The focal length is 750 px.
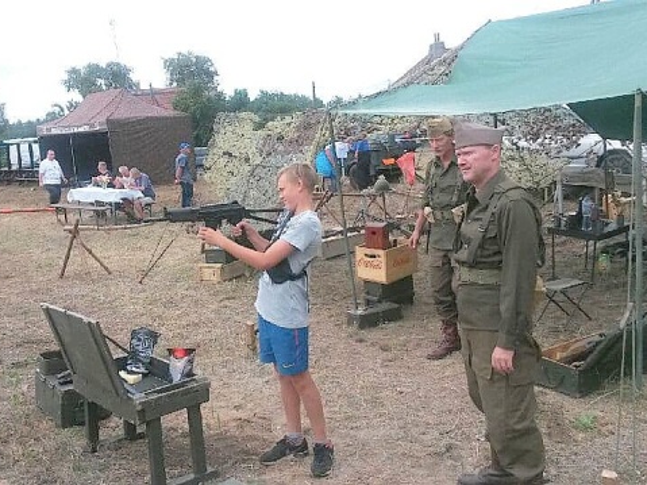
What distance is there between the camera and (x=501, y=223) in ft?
10.4

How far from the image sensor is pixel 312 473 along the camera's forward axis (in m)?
4.09

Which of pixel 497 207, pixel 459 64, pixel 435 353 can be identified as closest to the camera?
pixel 497 207

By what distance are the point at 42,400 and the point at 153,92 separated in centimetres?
3417

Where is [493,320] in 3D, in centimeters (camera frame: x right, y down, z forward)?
(75, 35, 334)

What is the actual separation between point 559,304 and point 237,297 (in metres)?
3.51

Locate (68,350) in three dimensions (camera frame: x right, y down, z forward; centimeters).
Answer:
(-144, 61, 423)

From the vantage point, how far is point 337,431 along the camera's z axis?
4746 mm

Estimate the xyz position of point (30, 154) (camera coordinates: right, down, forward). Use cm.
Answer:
(-1268, -380, 3231)

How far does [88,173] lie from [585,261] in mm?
21681

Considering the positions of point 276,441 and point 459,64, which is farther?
point 459,64

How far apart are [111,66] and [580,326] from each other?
208 ft

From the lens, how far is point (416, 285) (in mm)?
8562

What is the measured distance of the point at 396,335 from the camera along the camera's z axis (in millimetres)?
6761

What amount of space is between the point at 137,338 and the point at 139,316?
3.87 m

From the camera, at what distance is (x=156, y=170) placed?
80.0 feet

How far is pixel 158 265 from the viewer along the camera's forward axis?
10887 millimetres

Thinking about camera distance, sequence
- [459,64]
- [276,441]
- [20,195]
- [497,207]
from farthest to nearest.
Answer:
1. [20,195]
2. [459,64]
3. [276,441]
4. [497,207]

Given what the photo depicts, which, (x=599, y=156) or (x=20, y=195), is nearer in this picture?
(x=599, y=156)

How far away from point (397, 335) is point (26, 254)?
8.06 m

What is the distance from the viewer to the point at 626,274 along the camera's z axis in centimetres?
847

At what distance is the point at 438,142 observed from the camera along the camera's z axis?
5.51 m

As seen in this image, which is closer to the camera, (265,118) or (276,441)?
(276,441)
